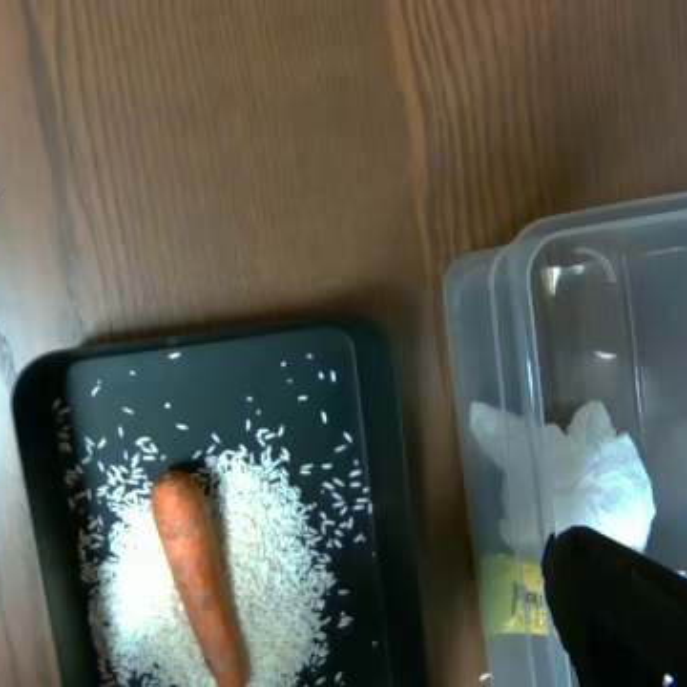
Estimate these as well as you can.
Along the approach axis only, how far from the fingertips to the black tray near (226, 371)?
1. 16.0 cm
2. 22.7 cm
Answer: 2. 22.7 cm
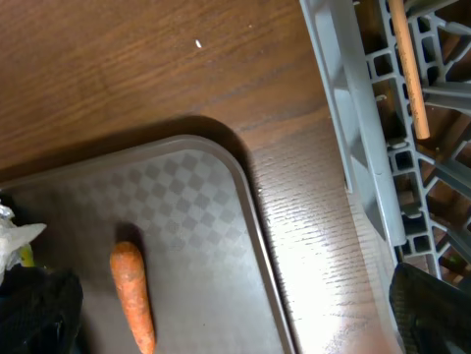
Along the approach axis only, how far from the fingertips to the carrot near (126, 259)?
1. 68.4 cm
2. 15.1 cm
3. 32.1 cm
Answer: 2. 15.1 cm
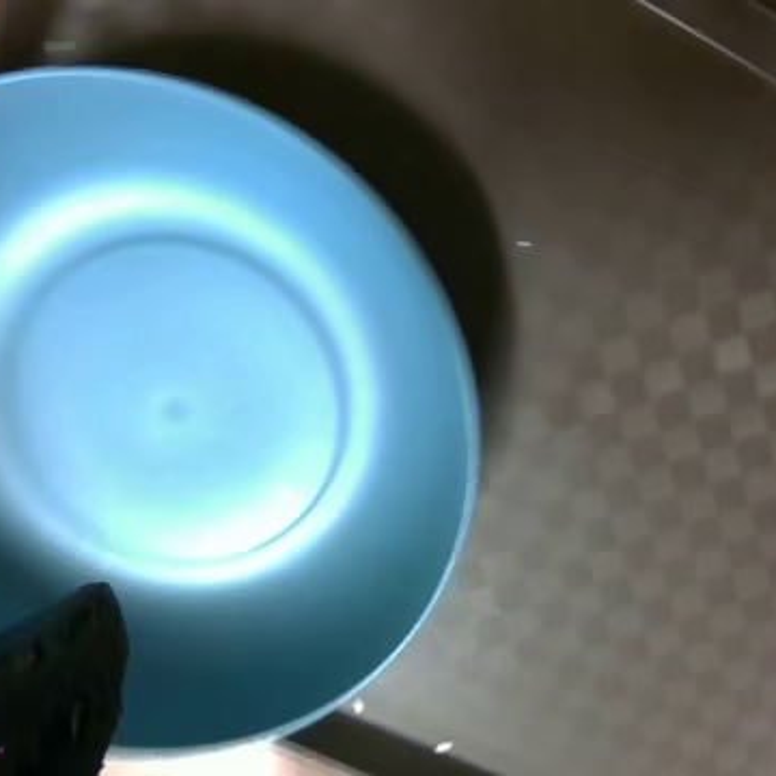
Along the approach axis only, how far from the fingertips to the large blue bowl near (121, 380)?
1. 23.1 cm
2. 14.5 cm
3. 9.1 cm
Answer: 2. 14.5 cm
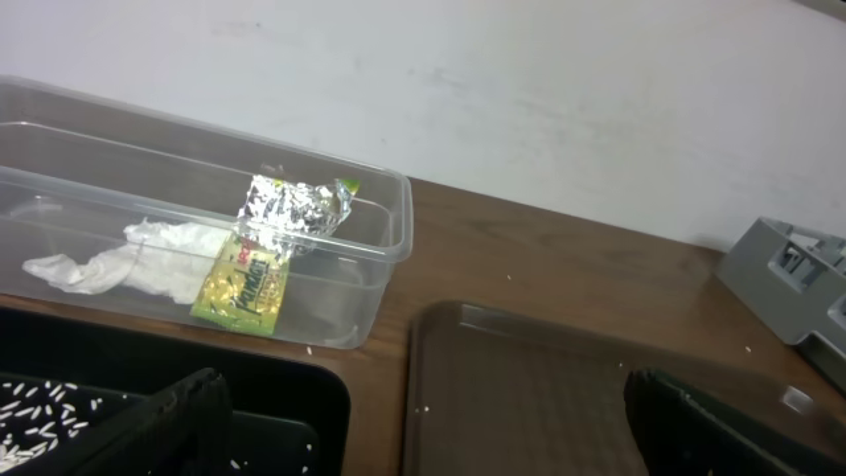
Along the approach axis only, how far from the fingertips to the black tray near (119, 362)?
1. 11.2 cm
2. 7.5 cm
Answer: 1. 11.2 cm
